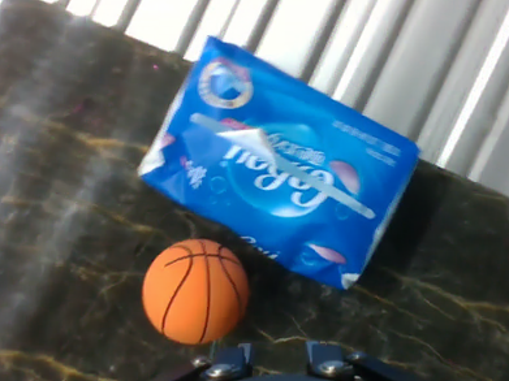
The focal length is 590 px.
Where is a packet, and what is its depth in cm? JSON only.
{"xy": [267, 157], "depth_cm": 32.4}
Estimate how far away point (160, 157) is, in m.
0.343
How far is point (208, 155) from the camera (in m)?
0.331
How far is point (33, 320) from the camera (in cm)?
37.9
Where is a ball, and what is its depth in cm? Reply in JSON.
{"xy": [195, 288], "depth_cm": 32.0}
